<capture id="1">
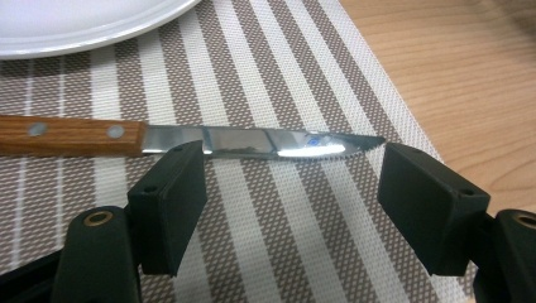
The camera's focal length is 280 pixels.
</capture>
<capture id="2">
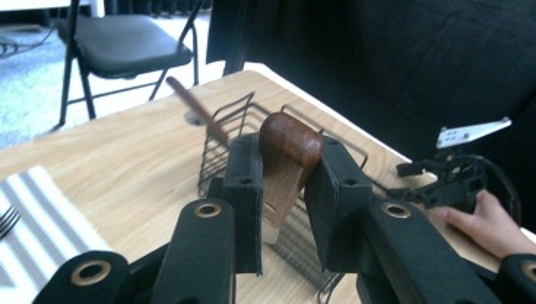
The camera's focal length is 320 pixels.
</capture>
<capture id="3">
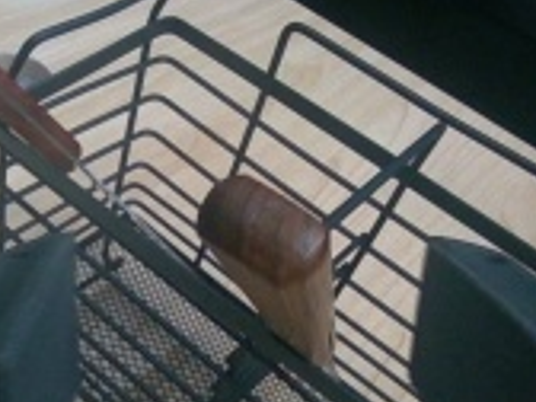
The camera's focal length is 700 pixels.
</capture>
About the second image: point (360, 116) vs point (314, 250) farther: Point (360, 116).
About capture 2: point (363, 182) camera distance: 8.0 cm.
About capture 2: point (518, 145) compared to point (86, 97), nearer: Point (86, 97).
